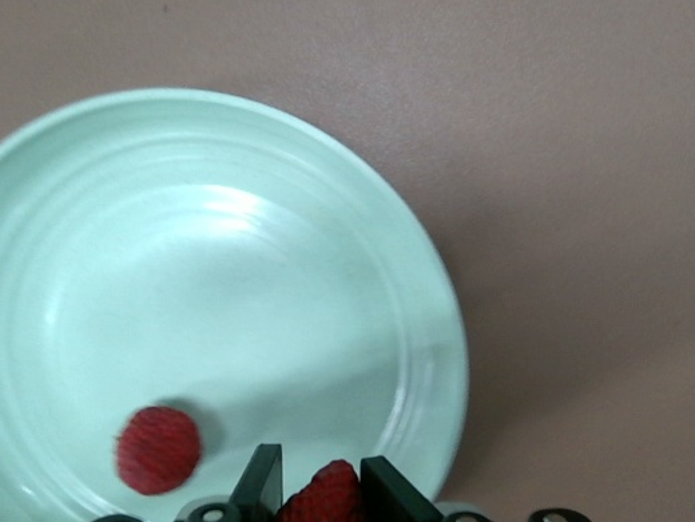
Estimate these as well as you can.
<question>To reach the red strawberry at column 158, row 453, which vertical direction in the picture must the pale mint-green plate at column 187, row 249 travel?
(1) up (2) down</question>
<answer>2</answer>
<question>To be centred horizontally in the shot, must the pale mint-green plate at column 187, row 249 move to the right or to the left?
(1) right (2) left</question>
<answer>1</answer>
